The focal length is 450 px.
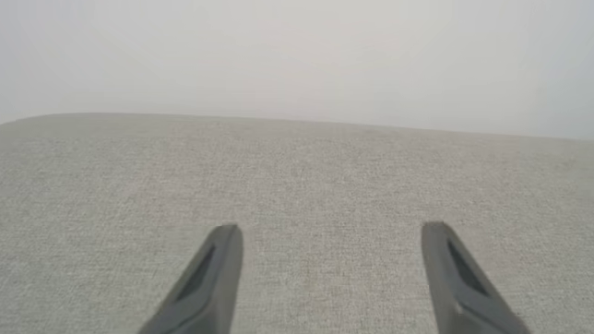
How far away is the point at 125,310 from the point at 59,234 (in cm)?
9.1

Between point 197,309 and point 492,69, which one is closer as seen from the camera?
point 197,309

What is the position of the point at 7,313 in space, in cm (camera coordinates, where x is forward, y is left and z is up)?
(25.2, 15.2, -7.7)

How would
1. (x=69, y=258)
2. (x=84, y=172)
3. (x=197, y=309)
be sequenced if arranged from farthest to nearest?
1. (x=84, y=172)
2. (x=69, y=258)
3. (x=197, y=309)

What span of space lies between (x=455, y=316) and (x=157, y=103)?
655 millimetres

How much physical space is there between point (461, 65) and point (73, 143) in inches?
19.73

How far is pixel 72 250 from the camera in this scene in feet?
0.970

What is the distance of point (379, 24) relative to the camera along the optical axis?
24.06 inches

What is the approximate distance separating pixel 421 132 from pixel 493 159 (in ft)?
0.267

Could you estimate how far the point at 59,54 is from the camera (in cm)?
64.9

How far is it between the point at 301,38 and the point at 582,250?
0.448 metres

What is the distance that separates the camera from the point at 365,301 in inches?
10.06

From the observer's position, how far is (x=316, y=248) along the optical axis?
0.294 metres

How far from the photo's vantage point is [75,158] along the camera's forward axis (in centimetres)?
40.4

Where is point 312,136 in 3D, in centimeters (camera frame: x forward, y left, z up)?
(44.7, -1.6, 3.0)

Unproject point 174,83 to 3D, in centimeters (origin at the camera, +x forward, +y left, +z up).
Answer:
(66.4, 17.2, 11.9)

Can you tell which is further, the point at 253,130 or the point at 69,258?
the point at 253,130

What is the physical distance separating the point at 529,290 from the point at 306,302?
13.5cm

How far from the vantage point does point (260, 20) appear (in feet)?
2.018

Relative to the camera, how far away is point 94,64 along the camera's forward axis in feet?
2.146

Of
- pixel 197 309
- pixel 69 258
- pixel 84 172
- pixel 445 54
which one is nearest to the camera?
pixel 197 309

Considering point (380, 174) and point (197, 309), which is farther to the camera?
point (380, 174)

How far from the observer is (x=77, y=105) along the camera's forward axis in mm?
684
